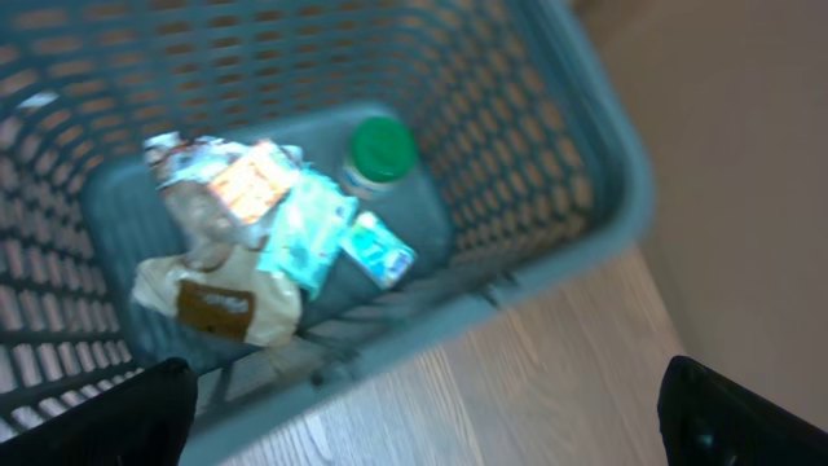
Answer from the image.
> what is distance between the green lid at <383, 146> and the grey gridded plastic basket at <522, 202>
The estimated distance from the grey gridded plastic basket at <522, 202> to the green lid at <383, 146> is 5.9 inches.
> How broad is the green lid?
Edge to edge, the green lid spans 2.6 inches.
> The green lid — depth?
The green lid sits 17.0 inches from the camera.
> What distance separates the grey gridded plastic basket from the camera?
From where the picture was taken, the grey gridded plastic basket is about 15.8 inches away.
